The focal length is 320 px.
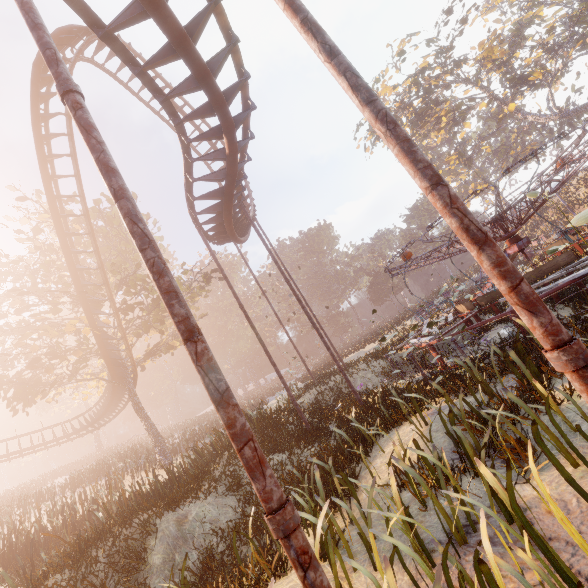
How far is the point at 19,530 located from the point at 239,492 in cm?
1290

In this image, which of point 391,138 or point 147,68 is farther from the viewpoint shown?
point 147,68

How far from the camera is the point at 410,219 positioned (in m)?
67.1

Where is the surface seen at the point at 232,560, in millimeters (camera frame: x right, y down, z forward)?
(-1250, 5352, 6566)

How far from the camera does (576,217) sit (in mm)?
6139

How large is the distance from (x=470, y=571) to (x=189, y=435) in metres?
30.0

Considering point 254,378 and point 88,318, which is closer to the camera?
point 88,318

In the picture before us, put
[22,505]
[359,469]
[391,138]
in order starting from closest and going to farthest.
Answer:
1. [391,138]
2. [359,469]
3. [22,505]

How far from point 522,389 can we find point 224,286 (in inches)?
2809

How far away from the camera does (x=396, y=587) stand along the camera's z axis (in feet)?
7.13

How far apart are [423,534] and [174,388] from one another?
6936 centimetres

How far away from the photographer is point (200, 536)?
7.71 m

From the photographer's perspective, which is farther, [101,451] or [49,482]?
[101,451]

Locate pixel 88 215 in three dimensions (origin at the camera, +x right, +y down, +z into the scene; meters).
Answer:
(-10.06, -3.86, 15.36)

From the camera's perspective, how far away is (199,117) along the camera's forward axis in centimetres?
788

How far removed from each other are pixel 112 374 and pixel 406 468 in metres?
22.1

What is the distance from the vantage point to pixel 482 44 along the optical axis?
3341 cm

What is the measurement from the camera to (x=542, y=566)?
9.66ft

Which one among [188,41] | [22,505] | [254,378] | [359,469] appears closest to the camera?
[188,41]

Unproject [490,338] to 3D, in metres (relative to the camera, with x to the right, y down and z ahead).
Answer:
(6.56, 1.47, 10.87)

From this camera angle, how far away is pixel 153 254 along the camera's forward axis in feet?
8.21

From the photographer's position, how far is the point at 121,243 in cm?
2241

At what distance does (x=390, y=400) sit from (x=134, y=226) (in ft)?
32.9
